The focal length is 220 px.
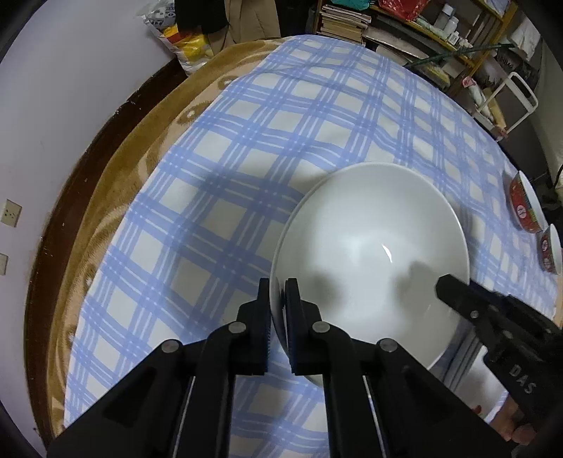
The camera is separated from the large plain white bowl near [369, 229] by 15.4 centimetres.
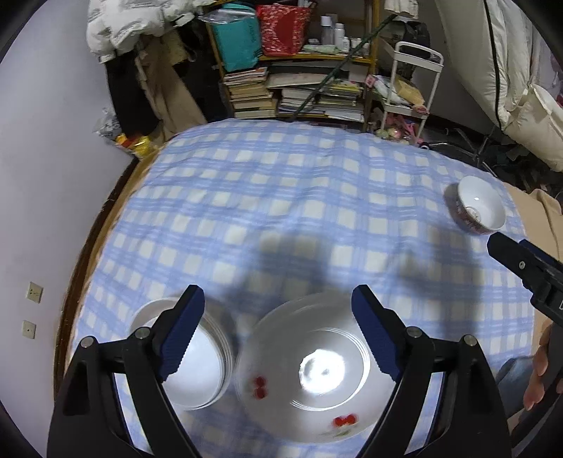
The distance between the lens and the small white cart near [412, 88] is 59.8 centimetres.
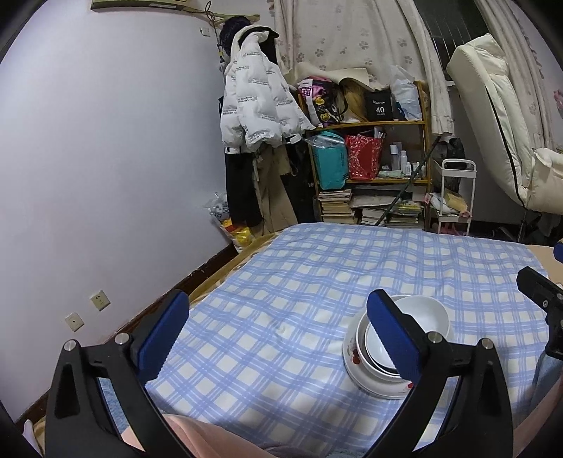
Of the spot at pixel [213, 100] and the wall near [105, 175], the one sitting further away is the spot at pixel [213, 100].
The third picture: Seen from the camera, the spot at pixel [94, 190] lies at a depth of 75.8 centimetres.
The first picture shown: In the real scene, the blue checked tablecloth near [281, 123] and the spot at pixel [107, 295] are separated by 23.3 centimetres, point to point.
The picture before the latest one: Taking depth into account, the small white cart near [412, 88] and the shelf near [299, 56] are 47.8 centimetres apart.
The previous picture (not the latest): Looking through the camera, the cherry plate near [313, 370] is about 21.3 centimetres away.
